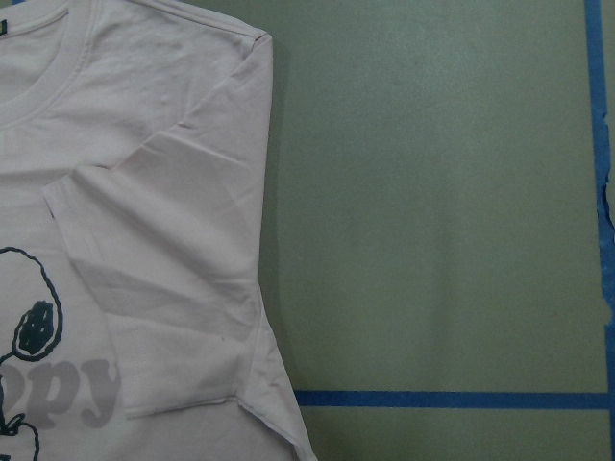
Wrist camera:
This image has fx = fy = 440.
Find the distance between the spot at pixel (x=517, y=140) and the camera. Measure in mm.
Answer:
Roughly 283 millimetres
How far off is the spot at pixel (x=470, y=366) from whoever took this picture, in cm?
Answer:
Roughly 27.3 centimetres
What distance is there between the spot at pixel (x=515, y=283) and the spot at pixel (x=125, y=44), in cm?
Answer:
Roughly 30.7 centimetres
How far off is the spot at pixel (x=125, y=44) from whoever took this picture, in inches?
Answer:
Roughly 12.3 inches
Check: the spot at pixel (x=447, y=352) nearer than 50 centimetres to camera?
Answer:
Yes
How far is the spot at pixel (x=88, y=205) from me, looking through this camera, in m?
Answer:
Roughly 0.304 metres
